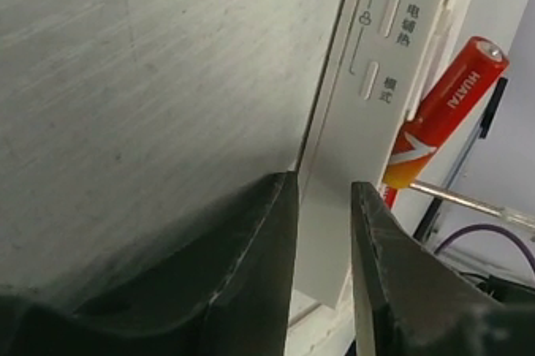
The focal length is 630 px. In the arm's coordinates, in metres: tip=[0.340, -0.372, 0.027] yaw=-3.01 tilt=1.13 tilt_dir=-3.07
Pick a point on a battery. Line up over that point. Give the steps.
Battery: pixel (480, 64)
Going straight down, the gripper lands at: (285, 175)
Offset right in the image: about 0.033 m
Offset up in the image: about 0.024 m
Image right, in the arm's axes = (cos(yaw), sin(yaw)) = (cos(-3.01), sin(-3.01)) = (-0.991, -0.131)
Image up, in the arm's axes = (-sin(yaw), cos(yaw)) = (0.131, -0.991)
Move = offset right * image right + offset up * image up = 0.033 * (-0.991, -0.131) + 0.024 * (0.131, -0.991) = (-0.030, -0.028) m
New position = tip + move = (0.340, -0.372) + (-0.030, -0.028) = (0.310, -0.400) m
Distance to move = sqrt((-0.030)^2 + (-0.028)^2) = 0.041 m
Lined up before moving (within 0.02 m)? 0.041 >= 0.02, so no
